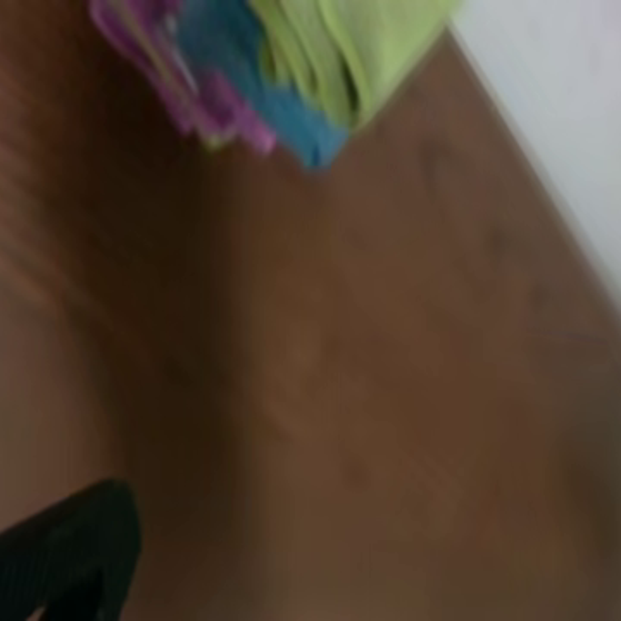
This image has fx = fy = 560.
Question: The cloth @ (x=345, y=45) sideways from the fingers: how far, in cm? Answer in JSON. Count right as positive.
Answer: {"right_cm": -1.8}

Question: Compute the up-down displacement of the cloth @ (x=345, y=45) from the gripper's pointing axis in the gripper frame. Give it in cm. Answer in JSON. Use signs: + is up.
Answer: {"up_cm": 6.9}

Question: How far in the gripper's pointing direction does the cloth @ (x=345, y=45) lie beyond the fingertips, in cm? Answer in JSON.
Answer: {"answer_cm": 18.0}

